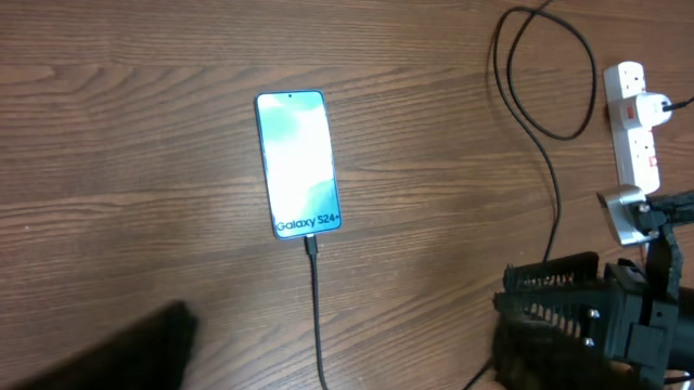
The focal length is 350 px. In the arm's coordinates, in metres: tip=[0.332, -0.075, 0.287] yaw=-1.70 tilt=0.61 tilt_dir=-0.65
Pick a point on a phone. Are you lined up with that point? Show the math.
Phone: pixel (290, 112)
Going straight down, the gripper lands at: (253, 243)
Gap right in the image: about 0.033 m
Gap up in the image: about 0.141 m
Image right, in the arm's axes = (cos(yaw), sin(yaw)) = (cos(-1.70), sin(-1.70)) = (-0.129, -0.992)
Image up, in the arm's axes = (-sin(yaw), cos(yaw)) = (0.992, -0.129)
Move = gap right * image right + gap up * image up = 0.033 * (-0.129, -0.992) + 0.141 * (0.992, -0.129) = (0.136, -0.051) m
New position = tip + move = (0.332, -0.075) + (0.136, -0.051) = (0.468, -0.126) m
Distance to move = sqrt(0.136^2 + (-0.051)^2) = 0.145 m
Lined up (within 0.02 m)? 0.145 >= 0.02, so no
